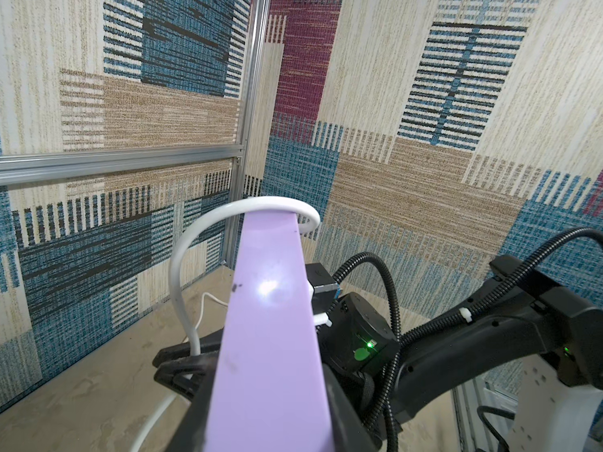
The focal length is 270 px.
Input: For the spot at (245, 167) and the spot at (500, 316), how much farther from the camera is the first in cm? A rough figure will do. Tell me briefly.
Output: Looks like 53 centimetres.
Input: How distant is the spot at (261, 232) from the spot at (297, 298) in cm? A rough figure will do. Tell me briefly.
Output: Looks like 5 centimetres.
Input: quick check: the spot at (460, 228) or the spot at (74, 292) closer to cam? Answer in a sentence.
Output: The spot at (74, 292) is in front.
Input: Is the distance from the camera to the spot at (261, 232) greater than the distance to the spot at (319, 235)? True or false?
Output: False
